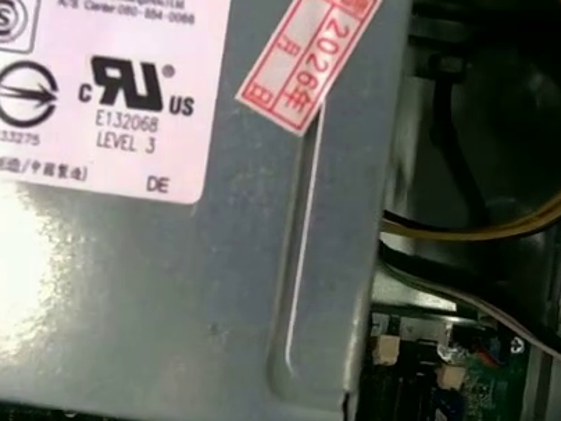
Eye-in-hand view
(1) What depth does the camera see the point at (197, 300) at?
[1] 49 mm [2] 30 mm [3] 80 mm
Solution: 1
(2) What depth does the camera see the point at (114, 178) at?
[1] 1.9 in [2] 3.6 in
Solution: 1
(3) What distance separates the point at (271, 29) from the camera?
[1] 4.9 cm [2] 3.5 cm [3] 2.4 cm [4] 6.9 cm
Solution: 1
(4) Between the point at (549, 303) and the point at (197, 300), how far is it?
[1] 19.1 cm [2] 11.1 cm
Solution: 1
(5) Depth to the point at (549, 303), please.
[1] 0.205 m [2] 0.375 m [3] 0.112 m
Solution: 1
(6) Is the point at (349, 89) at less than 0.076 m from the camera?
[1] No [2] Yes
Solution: 2
